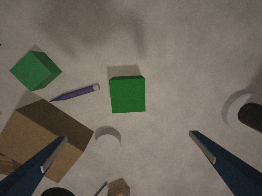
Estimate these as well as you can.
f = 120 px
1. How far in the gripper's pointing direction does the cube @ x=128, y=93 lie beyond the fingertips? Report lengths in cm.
11.9 centimeters
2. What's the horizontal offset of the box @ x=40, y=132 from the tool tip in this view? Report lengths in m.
left by 0.151 meters
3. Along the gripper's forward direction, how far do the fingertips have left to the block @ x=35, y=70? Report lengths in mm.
144 millimeters
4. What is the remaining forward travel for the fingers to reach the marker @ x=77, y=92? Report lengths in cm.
16.6 centimeters
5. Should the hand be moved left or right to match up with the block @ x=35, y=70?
left
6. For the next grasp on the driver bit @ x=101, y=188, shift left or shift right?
left
